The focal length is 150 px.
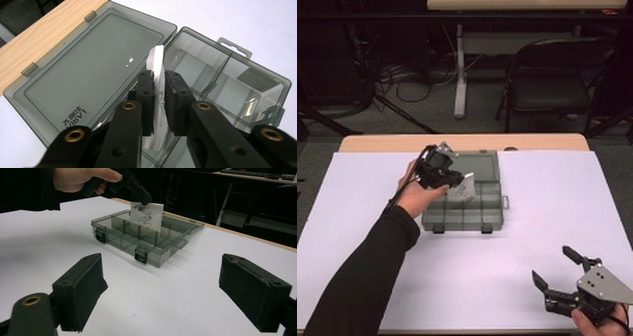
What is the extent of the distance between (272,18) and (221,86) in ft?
0.518

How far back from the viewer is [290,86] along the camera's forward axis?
6.01 inches

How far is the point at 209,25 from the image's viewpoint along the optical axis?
0.784ft

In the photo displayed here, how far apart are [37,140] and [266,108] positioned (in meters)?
0.259

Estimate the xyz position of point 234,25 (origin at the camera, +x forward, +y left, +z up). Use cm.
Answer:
(23.9, -13.6, 9.3)

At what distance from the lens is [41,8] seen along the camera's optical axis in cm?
92.4

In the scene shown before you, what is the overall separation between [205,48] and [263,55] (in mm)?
98

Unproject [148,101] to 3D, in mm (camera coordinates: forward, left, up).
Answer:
(79, 0, -9)

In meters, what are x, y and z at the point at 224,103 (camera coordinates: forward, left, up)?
(0.188, -0.095, -0.024)

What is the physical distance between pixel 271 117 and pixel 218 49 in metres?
0.087

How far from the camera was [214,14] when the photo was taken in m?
0.248

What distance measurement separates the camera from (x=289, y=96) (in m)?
0.192

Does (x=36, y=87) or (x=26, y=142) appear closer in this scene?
(x=26, y=142)

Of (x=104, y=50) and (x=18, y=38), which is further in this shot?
(x=18, y=38)

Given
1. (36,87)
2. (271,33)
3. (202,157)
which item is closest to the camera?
(202,157)

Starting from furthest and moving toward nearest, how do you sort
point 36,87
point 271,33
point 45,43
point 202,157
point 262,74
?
point 45,43, point 271,33, point 36,87, point 262,74, point 202,157

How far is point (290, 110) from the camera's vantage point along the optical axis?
0.185 m

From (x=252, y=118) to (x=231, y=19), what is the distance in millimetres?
159

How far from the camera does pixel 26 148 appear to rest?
0.565ft

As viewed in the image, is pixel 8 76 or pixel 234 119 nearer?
pixel 234 119

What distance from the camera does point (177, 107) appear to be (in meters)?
0.079

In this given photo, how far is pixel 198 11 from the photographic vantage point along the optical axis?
25.2 cm

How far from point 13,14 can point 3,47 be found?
127.6cm
